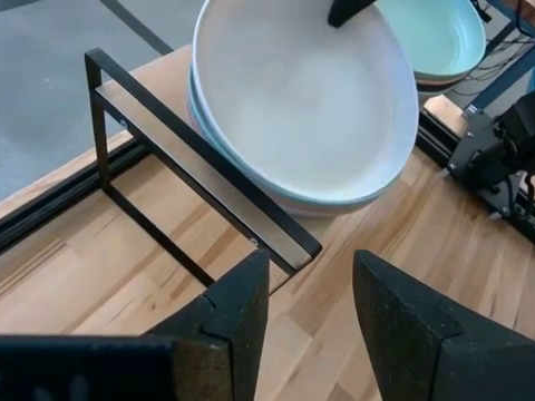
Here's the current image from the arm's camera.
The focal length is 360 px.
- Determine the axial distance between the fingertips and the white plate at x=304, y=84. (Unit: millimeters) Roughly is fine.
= 221
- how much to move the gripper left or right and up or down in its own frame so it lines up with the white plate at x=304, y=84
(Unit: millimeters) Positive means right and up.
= (7, 46)
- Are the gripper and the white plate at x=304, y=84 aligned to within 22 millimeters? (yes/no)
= No
